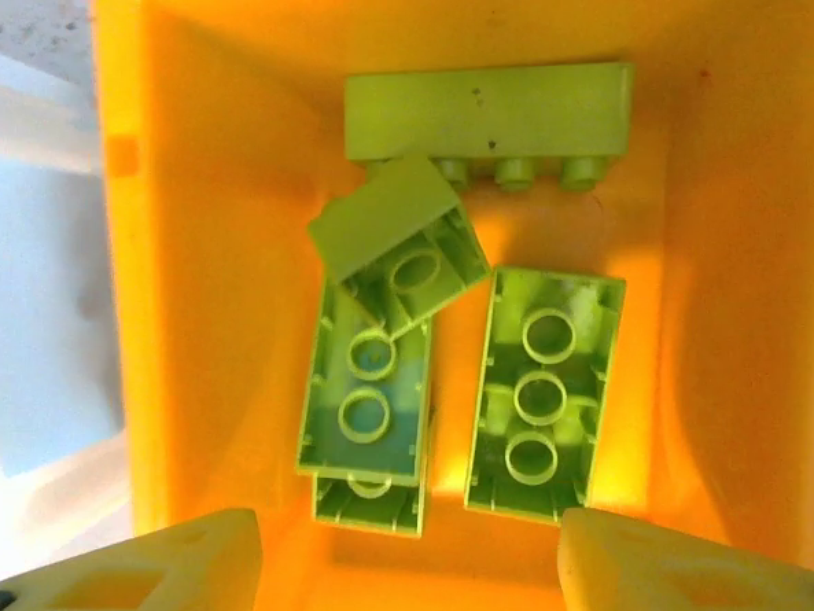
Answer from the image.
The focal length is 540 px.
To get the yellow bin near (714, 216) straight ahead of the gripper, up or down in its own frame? up
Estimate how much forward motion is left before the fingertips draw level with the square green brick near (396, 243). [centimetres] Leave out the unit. 4.0
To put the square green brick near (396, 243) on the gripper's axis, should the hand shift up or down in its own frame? up
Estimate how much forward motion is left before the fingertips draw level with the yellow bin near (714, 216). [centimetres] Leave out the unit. 3.8
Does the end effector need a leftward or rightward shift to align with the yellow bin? right
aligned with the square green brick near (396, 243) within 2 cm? No
